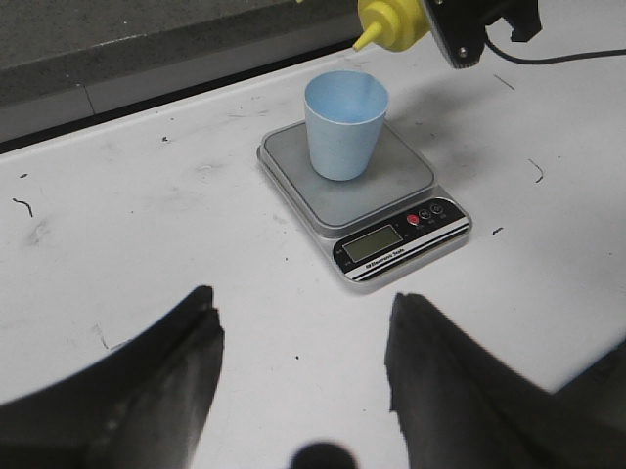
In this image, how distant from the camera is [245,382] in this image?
14.82 inches

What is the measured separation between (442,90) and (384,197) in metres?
0.250

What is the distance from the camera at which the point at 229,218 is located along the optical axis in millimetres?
481

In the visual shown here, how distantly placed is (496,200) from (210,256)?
0.301m

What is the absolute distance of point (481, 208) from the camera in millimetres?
503

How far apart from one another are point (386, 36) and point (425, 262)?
20.5cm

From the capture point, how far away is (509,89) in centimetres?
64.1

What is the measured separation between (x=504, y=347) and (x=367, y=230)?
152mm

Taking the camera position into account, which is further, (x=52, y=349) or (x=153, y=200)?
(x=153, y=200)

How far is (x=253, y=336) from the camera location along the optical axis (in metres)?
0.401

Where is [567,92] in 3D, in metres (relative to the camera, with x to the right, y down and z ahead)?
(0.337, -0.160, 0.641)

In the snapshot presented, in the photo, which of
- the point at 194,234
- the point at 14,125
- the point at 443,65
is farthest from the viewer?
the point at 443,65

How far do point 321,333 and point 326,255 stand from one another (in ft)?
0.232

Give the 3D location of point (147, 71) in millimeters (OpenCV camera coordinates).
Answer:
(-190, -161, 550)

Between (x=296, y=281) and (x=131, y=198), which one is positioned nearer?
(x=296, y=281)

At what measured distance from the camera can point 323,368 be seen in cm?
38.6

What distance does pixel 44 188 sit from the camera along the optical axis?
1.630ft

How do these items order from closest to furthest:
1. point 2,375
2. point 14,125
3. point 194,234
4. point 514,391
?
point 514,391
point 2,375
point 194,234
point 14,125

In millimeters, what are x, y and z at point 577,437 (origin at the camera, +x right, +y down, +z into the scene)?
(34, 29, 63)

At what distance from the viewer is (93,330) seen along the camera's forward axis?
399 mm

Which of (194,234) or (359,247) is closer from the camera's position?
(359,247)

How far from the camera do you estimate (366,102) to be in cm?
44.3

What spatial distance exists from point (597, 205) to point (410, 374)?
496 mm
